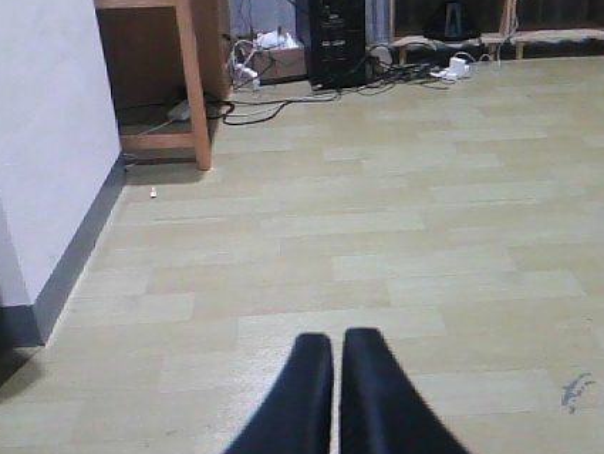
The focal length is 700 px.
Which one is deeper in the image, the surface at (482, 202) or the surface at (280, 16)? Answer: The surface at (280, 16).
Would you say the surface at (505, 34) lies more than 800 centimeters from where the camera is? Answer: Nope.
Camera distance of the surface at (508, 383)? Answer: 142 centimeters.
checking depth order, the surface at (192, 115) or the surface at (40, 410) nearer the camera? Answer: The surface at (40, 410).
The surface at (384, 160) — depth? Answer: 246 centimeters.
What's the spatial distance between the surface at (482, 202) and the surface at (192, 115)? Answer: 100 centimeters.
